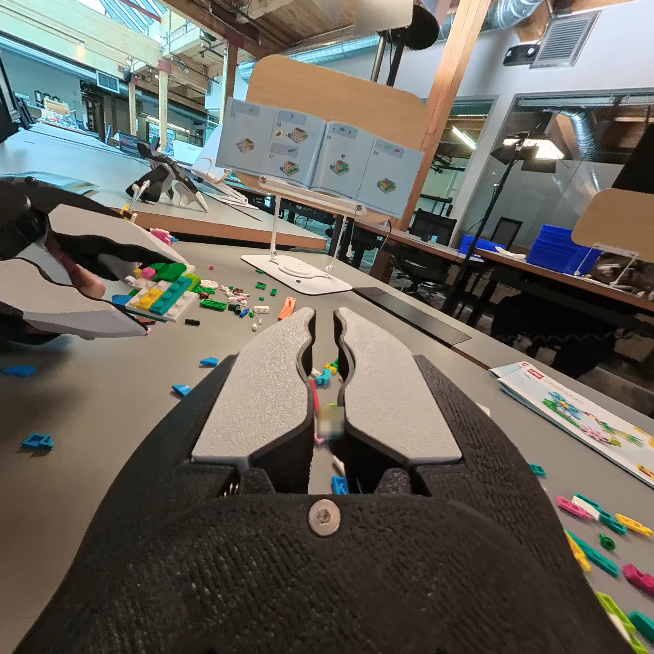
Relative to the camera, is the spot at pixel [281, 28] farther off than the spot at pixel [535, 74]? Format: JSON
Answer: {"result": true}
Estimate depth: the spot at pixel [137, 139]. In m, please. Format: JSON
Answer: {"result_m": 4.50}
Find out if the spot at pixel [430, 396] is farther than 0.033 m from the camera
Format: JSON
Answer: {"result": true}
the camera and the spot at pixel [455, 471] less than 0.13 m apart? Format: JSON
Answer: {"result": true}
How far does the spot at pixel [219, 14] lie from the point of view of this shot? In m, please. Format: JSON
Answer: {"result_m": 4.63}
